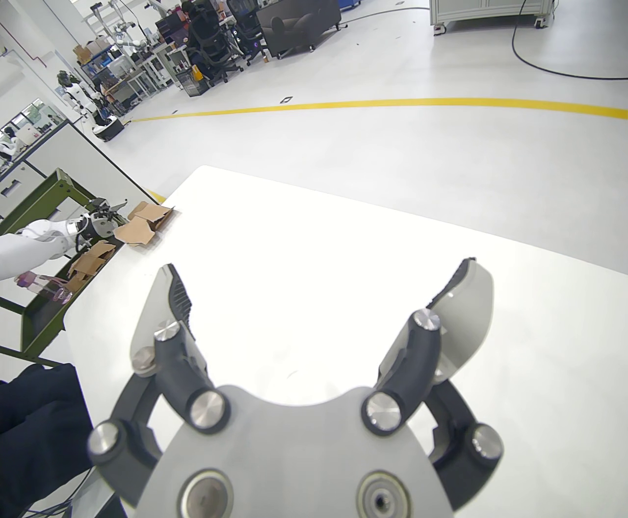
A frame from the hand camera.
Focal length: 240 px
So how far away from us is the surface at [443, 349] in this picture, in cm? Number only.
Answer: 7.5
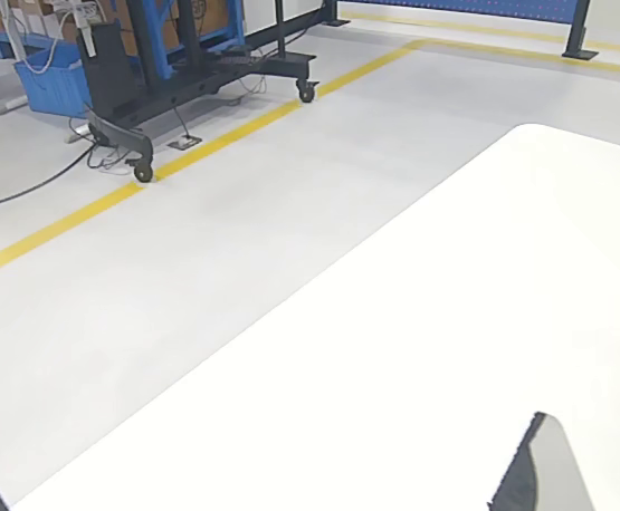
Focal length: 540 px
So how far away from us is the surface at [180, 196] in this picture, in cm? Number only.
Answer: 204.2
